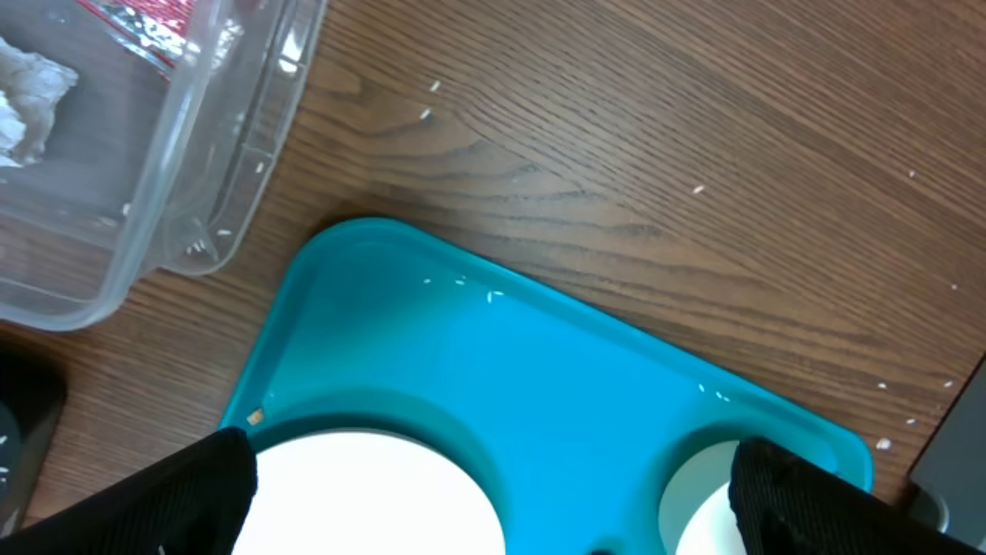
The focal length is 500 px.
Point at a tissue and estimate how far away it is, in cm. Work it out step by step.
Position in the image: (36, 79)
Edge pixels: (39, 56), (39, 161)
Size in the image = 161 - 56 = 105 px
Actual size ≈ 4.6 cm
Depth = focal length × actual size / size in the image = 500 × 4.6 / 105 = 21.9 cm
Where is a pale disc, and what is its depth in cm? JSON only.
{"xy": [364, 494], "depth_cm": 29.3}
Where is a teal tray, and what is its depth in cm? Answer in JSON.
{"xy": [422, 346], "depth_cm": 28.8}
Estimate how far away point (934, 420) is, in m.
0.360
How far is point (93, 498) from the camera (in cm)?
6.5
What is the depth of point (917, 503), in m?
0.367
